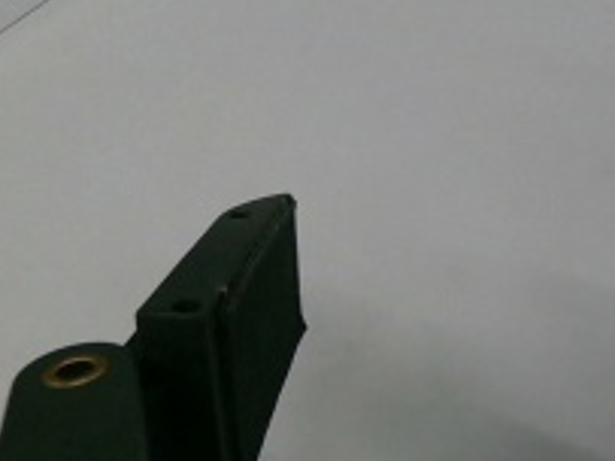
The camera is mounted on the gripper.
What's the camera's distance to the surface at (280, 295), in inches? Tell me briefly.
The range from the camera to the surface at (280, 295) is 3.6 in.

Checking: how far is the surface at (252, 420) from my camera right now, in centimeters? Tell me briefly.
The camera sees the surface at (252, 420) at a depth of 7.9 cm.

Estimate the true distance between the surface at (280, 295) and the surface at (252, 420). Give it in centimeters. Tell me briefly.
Taking depth into account, the surface at (280, 295) and the surface at (252, 420) are 1.8 cm apart.

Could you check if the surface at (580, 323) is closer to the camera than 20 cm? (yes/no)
Yes.

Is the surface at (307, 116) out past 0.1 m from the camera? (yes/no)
Yes.

